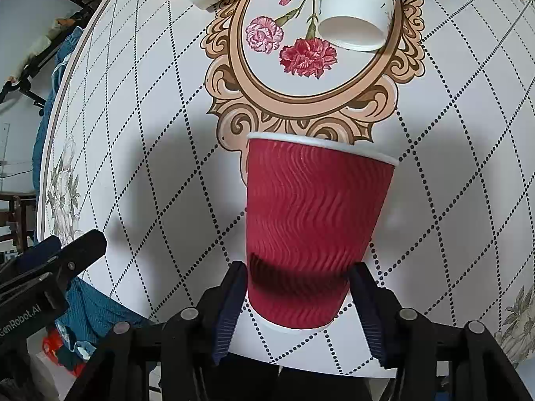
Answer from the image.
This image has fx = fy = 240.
Quick one: depth of the red ribbed paper cup at (311, 228) (inches)? Leave out the unit. -> 4
What is the distance between the camera and the white paper cup at (358, 4) (inches)? Leave out the unit. -> 5
